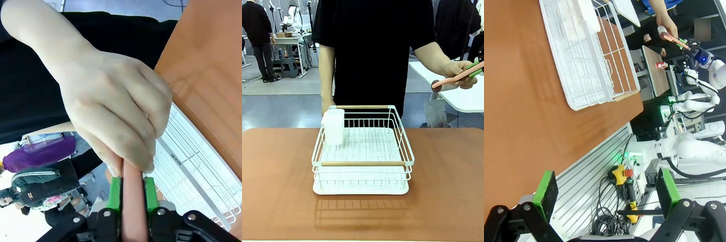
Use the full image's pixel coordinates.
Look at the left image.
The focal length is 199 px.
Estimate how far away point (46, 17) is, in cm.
21.6
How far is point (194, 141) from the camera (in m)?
0.52
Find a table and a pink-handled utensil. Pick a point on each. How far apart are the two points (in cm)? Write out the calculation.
Table: at (239, 82), depth ~ 38.6 cm
Pink-handled utensil: at (133, 225), depth ~ 10.3 cm
Gap in the image plane ~ 27.5 cm
Depth gap = 38.6 - 10.3 = 28.3 cm
Straight-line distance = sqrt(gap in the image plane**2 + depth gap**2) = sqrt(27.5**2 + 28.3**2) = 39.5 cm
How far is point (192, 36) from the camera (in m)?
0.43
